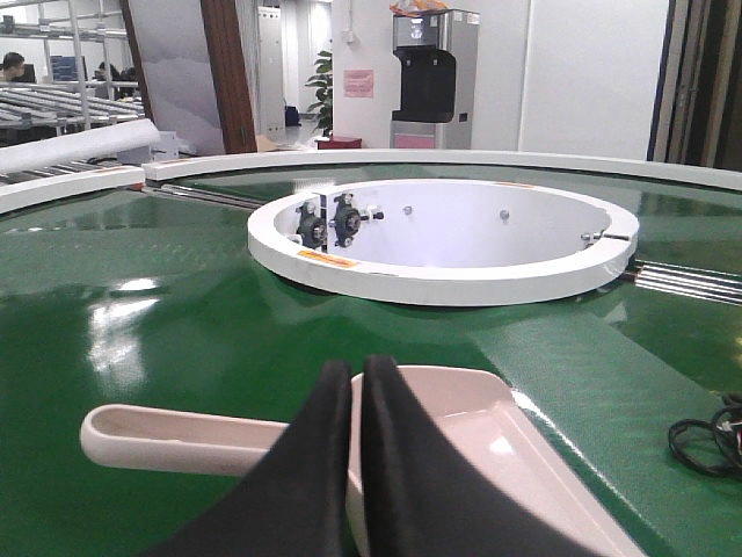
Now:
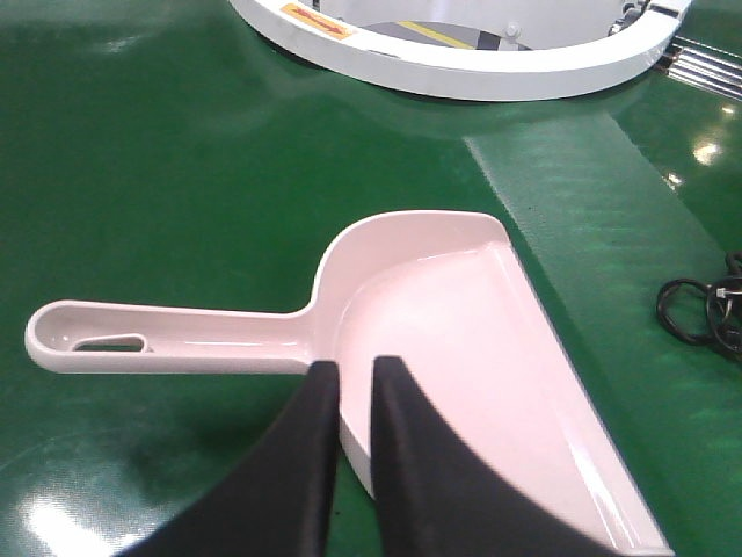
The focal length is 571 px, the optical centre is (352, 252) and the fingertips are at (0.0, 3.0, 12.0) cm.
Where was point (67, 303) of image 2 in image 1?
[118, 409]
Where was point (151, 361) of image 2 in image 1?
[187, 451]
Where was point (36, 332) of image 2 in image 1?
[92, 423]
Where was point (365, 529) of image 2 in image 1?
out of view
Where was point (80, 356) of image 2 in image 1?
[126, 442]
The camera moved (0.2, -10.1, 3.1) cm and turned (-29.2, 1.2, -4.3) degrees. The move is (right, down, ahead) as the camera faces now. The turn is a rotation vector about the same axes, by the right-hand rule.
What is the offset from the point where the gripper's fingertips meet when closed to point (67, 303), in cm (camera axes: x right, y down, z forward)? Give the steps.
Same point in image 1: (118, 409)
Lens distortion: small
With the camera's turn undone = (118, 409) rotated by (29.2, -1.2, 4.3) degrees = (104, 93)
Parallax in y = 93 − 303 = -210 px
Pixels from centre = 93 − 252 = -159 px
Depth = (focal length × move down − pixels from centre × move ahead) / parallax = (571 × (-10.1) − (-159) × 3.1) / (-210) = (-5767.1 − (-492.9)) / (-210) = -5274.2 / (-210) = 25.1 cm
Right of the camera ≈ -12.3 cm
Down from the camera ≈ 2.2 cm
Offset = (right, down, depth) − fingertips = (-12.3, 2.2, 25.1) − (0.0, 3.0, 12.0) = (-12.3, -0.8, 13.1) cm
Would the fingertips close on that exact spot? no
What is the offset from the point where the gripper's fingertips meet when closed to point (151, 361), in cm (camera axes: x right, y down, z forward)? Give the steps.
Same point in image 1: (187, 451)
Lens distortion: small
With the camera's turn undone = (187, 451) rotated by (29.2, -1.2, 4.3) degrees = (177, 139)
Parallax in y = 139 − 361 = -222 px
Pixels from centre = 139 − 252 = -113 px
Depth = (focal length × move down − pixels from centre × move ahead) / parallax = (571 × (-10.1) − (-113) × 3.1) / (-222) = (-5767.1 − (-350.3)) / (-222) = -5416.8 / (-222) = 24.4 cm
Right of the camera = (x − centre x) × depth / focal length = (151 − 352) × 24.4 / 571 = -8.6 cm
Down from the camera = (y − centre y) × depth / focal length = (361 − 252) × 24.4 / 571 = 4.7 cm
Offset = (right, down, depth) − fingertips = (-8.6, 4.7, 24.4) − (0.0, 3.0, 12.0) = (-8.6, 1.7, 12.4) cm
Would the fingertips close on that exact spot? no
